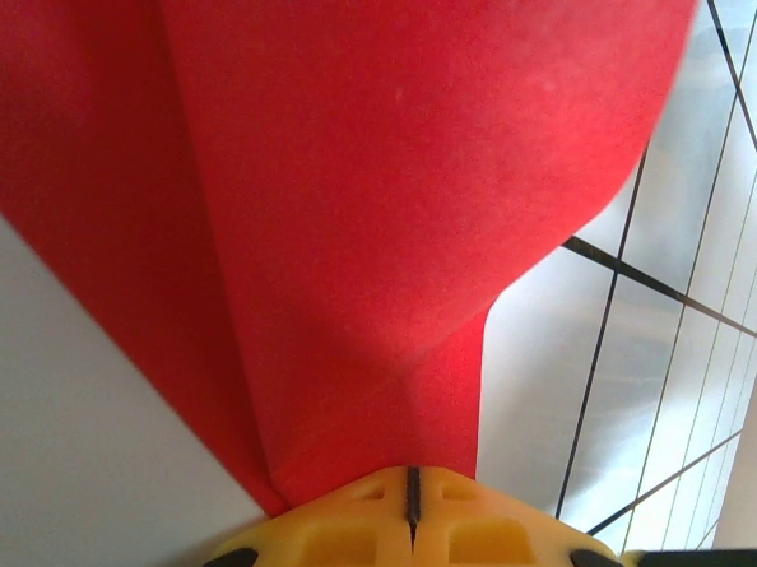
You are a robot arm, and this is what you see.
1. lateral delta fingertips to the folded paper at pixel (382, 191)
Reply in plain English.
For the folded paper at pixel (382, 191): 0.5 cm to the left.
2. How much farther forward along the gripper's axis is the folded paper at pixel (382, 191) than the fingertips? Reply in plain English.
Looks like 0.5 cm.
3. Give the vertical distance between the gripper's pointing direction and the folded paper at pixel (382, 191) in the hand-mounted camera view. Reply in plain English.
Estimate: 5.5 cm up.
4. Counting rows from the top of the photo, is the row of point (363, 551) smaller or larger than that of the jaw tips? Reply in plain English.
The row number is larger for point (363, 551).
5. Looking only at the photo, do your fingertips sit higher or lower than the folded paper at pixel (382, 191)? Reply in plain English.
The fingertips are lower in the photo.
